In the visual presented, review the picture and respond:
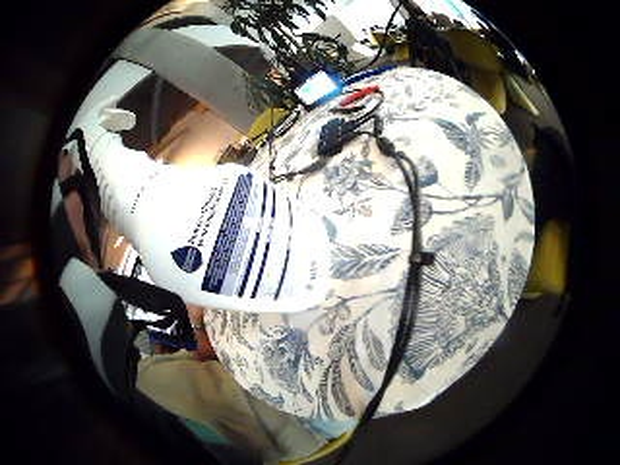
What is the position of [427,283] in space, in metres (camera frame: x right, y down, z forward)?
(0.079, 0.042, 0.081)

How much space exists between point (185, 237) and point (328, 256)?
0.387ft

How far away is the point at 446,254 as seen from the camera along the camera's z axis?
3.12 inches

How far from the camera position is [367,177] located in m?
0.155

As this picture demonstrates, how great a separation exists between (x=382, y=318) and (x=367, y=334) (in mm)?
18

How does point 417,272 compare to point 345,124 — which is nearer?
point 417,272

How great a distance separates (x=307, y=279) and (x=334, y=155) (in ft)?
0.595

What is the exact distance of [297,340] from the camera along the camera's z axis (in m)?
0.126

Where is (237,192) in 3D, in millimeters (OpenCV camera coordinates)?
(-50, -20, 86)

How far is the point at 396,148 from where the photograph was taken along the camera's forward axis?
141mm

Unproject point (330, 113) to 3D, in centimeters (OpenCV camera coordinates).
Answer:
(3.8, -27.1, 30.2)

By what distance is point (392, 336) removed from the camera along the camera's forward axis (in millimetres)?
80

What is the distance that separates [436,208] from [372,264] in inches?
2.78

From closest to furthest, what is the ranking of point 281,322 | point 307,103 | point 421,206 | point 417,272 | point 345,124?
point 417,272
point 421,206
point 281,322
point 345,124
point 307,103

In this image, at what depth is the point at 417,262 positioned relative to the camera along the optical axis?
0.073 m

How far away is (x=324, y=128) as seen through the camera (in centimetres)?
24.3

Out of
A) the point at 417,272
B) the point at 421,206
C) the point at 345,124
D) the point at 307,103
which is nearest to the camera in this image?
the point at 417,272

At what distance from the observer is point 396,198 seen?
0.403 ft

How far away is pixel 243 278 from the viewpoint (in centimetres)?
7.5

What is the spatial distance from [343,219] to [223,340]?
31.6cm

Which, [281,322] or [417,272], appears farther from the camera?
[281,322]

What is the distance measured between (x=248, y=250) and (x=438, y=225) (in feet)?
0.439

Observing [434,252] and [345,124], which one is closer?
[434,252]
